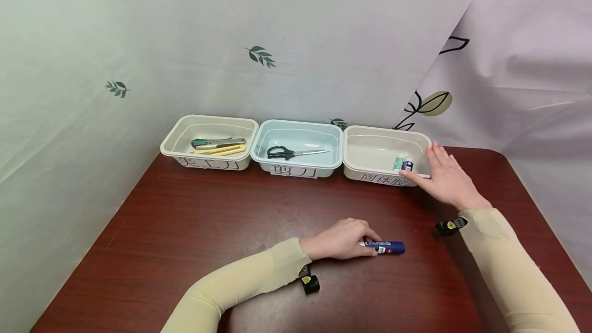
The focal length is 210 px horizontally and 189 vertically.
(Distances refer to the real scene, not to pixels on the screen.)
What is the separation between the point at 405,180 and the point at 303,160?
261 millimetres

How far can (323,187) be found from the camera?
55.2cm

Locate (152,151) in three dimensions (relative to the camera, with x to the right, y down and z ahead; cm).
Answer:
(-40.5, -4.6, 58.2)

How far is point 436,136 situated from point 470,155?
0.119 metres

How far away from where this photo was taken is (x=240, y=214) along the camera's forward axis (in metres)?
0.500

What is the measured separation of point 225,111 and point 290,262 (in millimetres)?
481

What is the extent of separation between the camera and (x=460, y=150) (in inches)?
24.62

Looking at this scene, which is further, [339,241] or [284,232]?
[284,232]

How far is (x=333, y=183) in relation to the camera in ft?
1.836

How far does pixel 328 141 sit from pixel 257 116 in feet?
0.722

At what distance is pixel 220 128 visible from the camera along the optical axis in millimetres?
636

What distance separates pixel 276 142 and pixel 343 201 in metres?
0.267

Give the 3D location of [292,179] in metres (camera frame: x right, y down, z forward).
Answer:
(-0.021, 0.036, 0.566)

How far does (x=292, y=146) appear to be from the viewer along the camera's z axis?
61.9 centimetres

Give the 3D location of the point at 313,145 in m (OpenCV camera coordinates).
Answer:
(0.039, -0.068, 0.616)

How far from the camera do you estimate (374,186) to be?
54.8 centimetres

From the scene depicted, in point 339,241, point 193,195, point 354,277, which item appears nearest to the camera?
point 339,241

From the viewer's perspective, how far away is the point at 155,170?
1.887 ft

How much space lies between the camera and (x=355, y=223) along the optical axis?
0.410 m

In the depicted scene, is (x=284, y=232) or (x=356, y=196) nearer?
(x=284, y=232)

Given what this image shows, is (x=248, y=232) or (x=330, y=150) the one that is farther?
(x=330, y=150)

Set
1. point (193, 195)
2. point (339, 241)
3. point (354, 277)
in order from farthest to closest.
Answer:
point (193, 195) → point (354, 277) → point (339, 241)

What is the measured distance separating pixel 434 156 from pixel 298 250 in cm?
39.1
